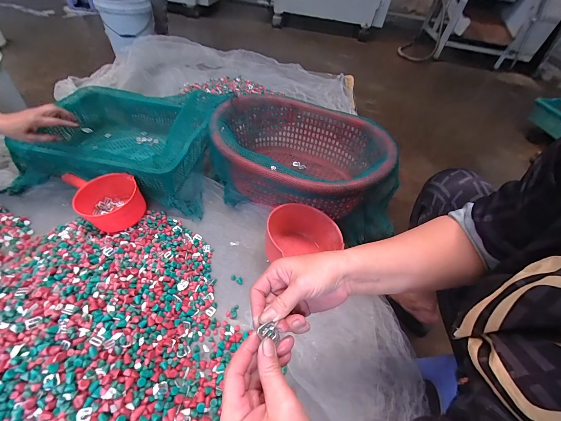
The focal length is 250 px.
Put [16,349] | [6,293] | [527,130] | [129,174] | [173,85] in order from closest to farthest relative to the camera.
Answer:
[16,349]
[6,293]
[129,174]
[173,85]
[527,130]

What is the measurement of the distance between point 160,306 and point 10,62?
216.3 centimetres

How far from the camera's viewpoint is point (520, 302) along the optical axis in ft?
0.597

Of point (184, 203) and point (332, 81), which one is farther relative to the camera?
point (332, 81)

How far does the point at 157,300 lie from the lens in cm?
54.0

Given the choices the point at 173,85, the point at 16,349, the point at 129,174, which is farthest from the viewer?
the point at 173,85

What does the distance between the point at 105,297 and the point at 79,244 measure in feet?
0.589

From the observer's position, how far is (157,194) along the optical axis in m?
0.706

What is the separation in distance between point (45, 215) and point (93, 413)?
53.0 centimetres

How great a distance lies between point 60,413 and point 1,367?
0.122m

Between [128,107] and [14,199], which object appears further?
[128,107]

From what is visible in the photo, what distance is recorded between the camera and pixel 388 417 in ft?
1.407

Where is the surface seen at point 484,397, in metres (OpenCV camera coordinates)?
(0.137, 0.125, 0.169)

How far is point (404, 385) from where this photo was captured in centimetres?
45.8

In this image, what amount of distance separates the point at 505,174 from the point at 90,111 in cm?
185.3

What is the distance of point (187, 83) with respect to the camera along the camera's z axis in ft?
4.250

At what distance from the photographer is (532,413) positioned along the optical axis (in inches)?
5.69

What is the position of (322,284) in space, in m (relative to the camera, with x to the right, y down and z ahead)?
(0.043, 0.075, 0.259)

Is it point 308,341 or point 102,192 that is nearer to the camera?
point 308,341

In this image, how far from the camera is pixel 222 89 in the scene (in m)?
1.174

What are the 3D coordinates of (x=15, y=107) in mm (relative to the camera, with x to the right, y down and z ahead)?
(-1065, -412, 1016)

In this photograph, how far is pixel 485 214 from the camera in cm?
27.0

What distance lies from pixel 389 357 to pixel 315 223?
13.11 inches
